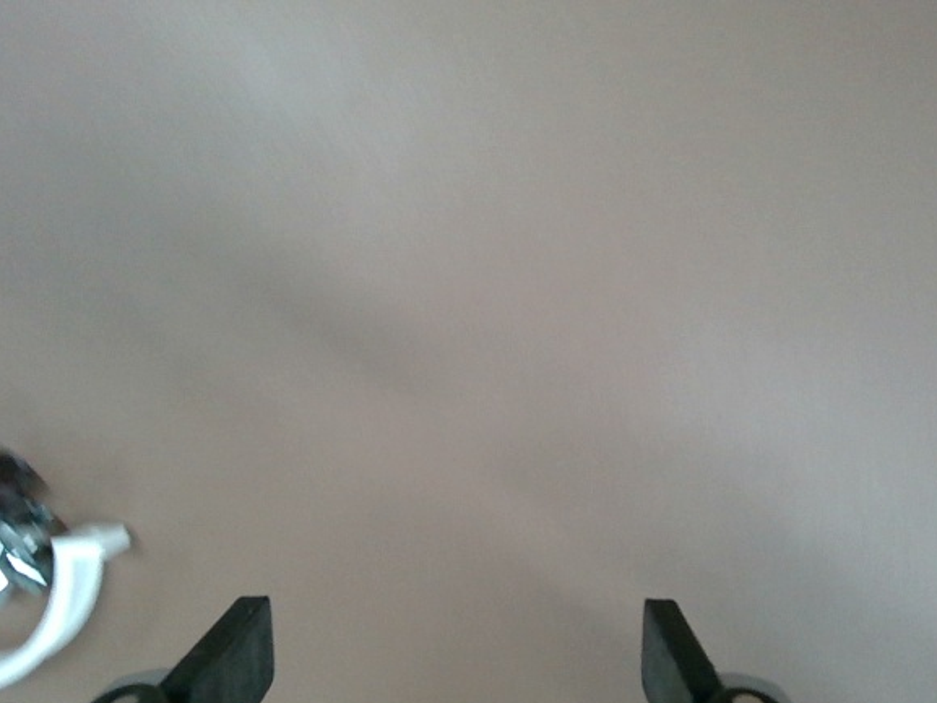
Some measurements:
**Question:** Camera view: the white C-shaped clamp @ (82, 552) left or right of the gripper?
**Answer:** left

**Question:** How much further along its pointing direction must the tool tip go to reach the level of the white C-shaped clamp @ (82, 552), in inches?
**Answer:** 6.6 in

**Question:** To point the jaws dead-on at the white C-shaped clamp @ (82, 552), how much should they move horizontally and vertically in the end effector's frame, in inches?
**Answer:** left by 8.4 in and down by 1.4 in

